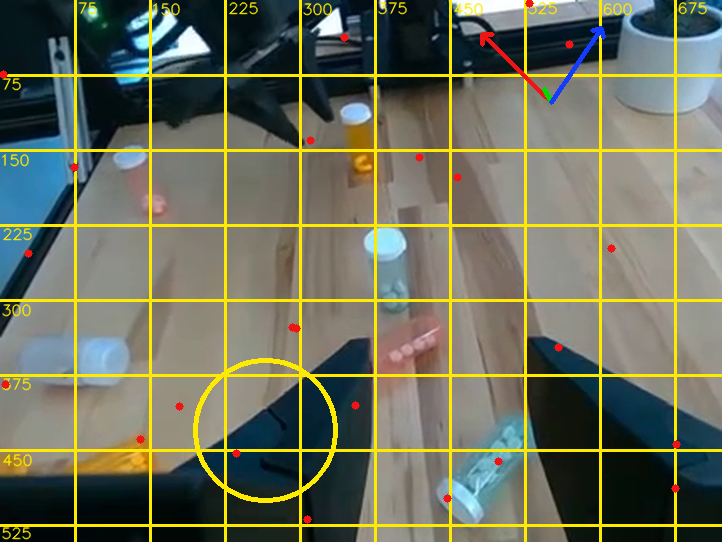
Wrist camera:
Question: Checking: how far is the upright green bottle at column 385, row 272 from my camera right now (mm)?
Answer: 367 mm, roughly.

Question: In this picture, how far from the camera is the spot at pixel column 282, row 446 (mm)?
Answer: 65 mm.

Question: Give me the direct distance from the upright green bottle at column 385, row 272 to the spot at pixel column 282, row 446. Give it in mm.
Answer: They're about 304 mm apart.

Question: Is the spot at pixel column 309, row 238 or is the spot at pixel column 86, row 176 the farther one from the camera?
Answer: The spot at pixel column 86, row 176.

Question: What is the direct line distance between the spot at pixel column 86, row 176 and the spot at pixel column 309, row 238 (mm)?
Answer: Best guess: 282 mm.

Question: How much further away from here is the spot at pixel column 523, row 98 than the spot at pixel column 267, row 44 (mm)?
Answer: The gap is 129 mm.

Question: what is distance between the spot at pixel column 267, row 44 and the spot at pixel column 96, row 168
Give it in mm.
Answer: 268 mm

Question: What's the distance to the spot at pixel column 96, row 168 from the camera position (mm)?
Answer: It's 603 mm away.

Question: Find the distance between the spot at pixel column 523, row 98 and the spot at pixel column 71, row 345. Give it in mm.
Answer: It comes to 481 mm.

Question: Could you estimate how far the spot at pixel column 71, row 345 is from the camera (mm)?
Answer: It's about 378 mm away.

